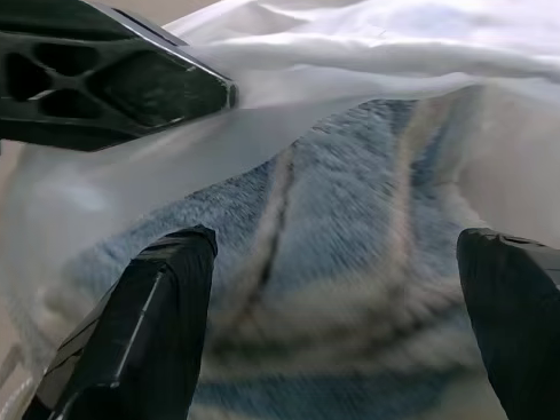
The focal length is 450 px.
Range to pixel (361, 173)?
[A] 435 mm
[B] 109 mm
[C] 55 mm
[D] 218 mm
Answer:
B
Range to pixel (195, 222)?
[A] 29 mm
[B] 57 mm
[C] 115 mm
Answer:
C
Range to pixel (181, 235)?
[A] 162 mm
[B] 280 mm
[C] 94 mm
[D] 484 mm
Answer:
C
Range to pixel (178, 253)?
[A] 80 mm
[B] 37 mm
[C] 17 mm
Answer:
A
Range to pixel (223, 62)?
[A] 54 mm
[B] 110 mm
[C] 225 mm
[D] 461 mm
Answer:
B
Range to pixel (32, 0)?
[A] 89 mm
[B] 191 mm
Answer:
A
